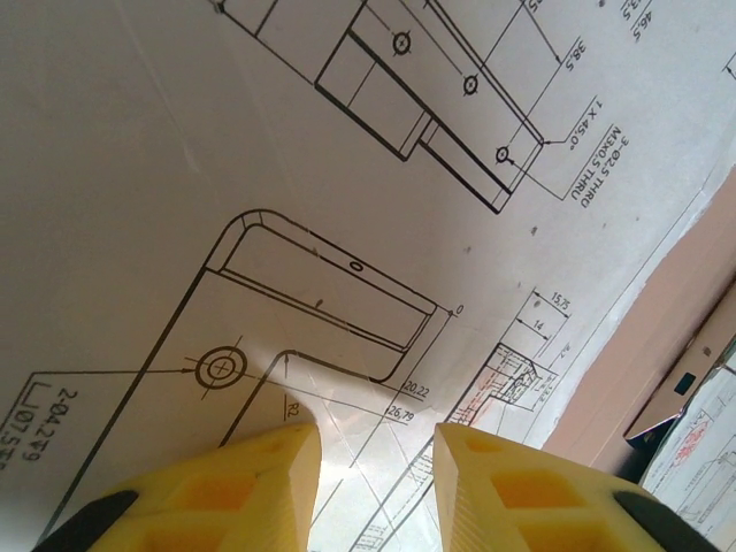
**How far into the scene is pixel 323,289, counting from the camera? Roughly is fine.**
8 cm, roughly.

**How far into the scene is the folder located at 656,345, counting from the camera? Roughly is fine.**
15 cm, roughly.

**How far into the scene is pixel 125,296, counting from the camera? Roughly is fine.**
6 cm, roughly.

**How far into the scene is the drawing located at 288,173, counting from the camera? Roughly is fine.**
7 cm, roughly.

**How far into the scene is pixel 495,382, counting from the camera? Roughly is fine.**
11 cm, roughly.

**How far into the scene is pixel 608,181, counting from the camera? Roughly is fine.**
10 cm, roughly.

